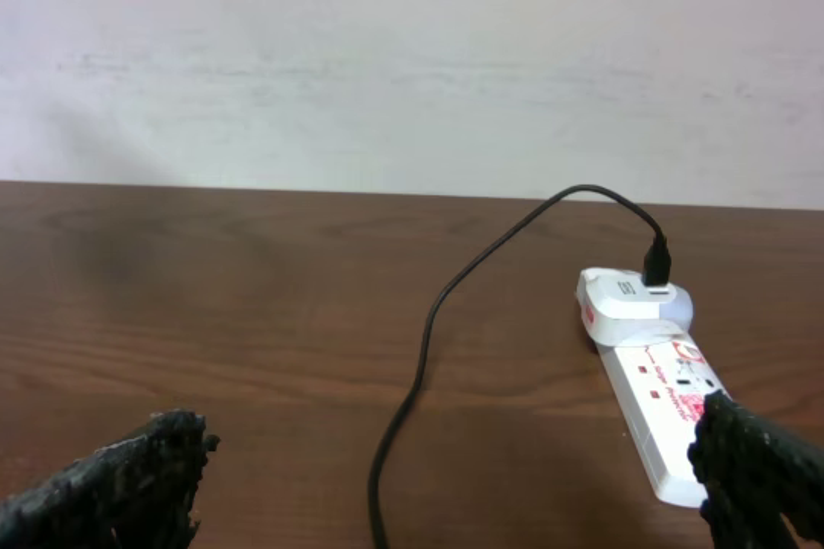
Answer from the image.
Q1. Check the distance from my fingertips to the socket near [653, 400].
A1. 0.241m

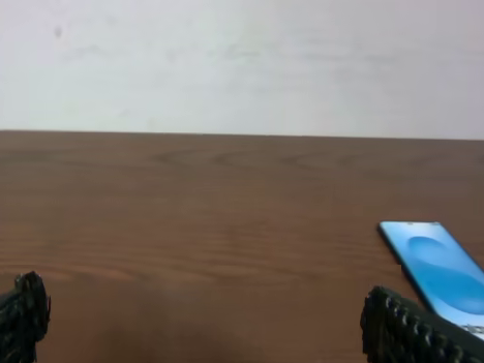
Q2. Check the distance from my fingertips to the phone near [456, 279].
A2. 0.331m

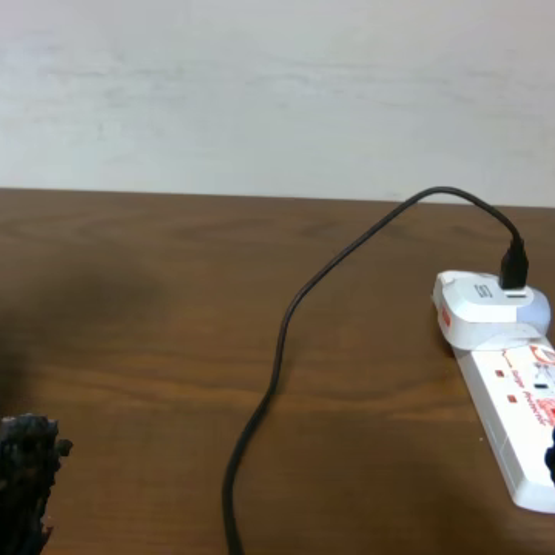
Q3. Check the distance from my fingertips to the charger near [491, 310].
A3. 0.284m

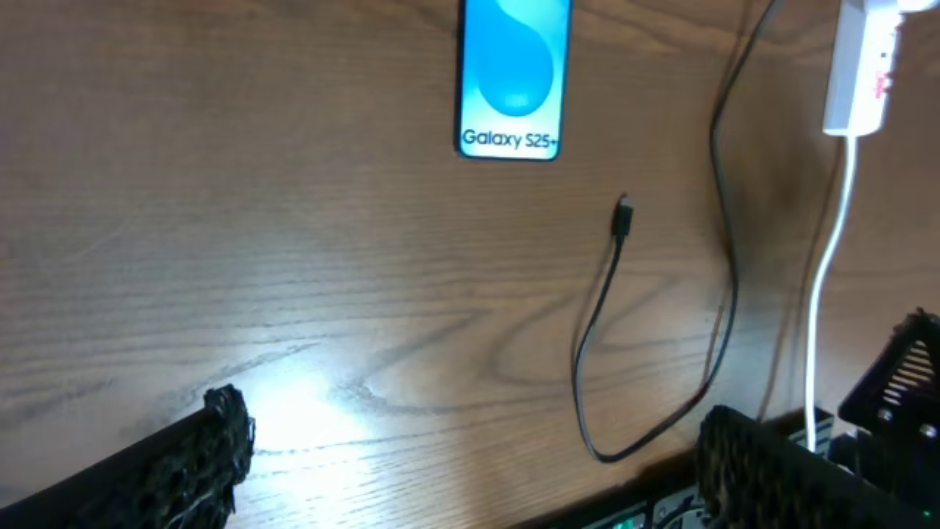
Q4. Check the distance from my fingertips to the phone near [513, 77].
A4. 0.253m

